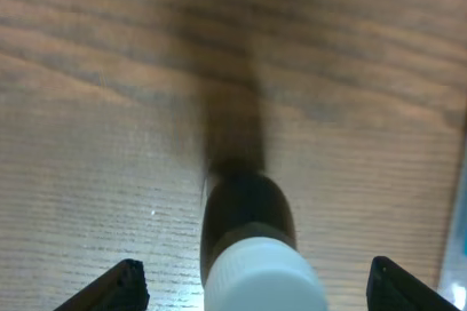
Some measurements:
How far to the side of the end effector does the dark bottle at [266, 310] lie, in centimeters?
Answer:
0.5 centimeters right
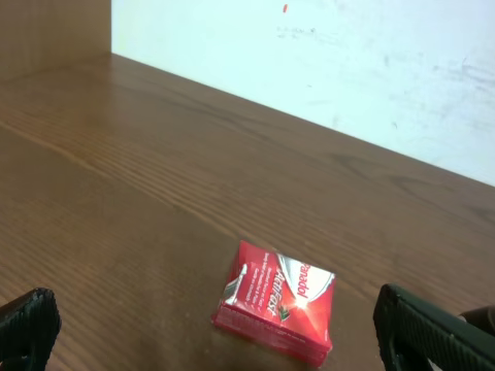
How far to the side of the end effector does the red box at [275, 302] lie, in centimeters?
Answer:
5.0 centimeters right
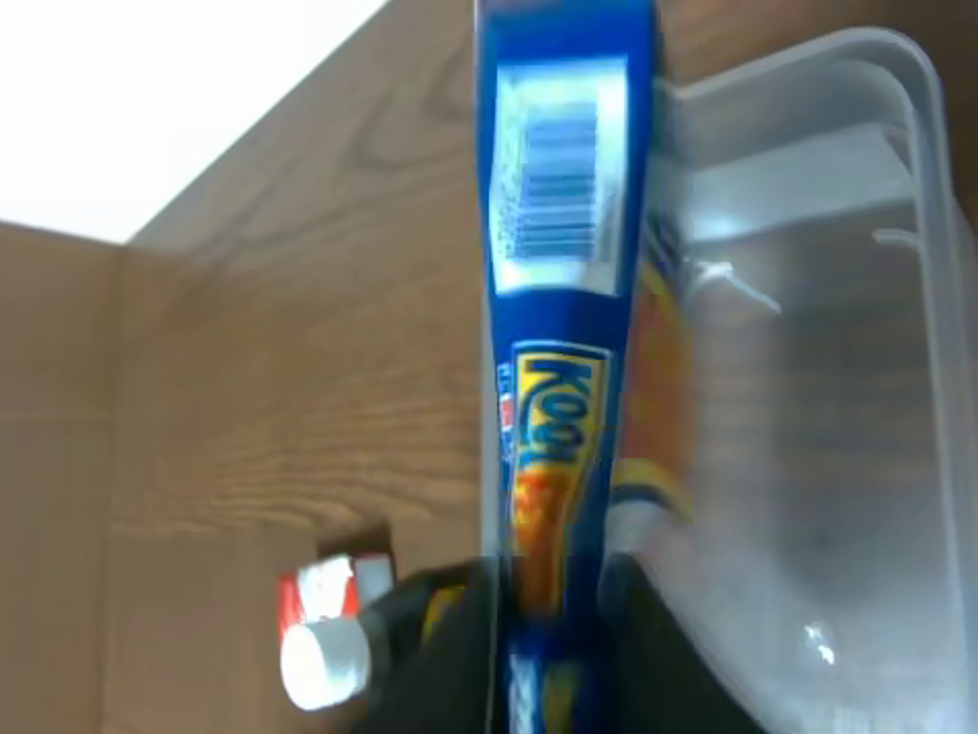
How far to the side of the end effector does the white cap at [324, 645] lie, in centimeters?
Answer:
8.6 centimeters left
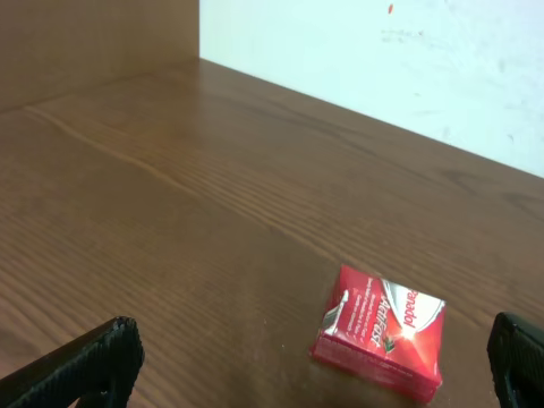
How far to the side of the end effector does the red Panadol packet at [380, 333] lie, in centimeters?
Answer:
5.0 centimeters right
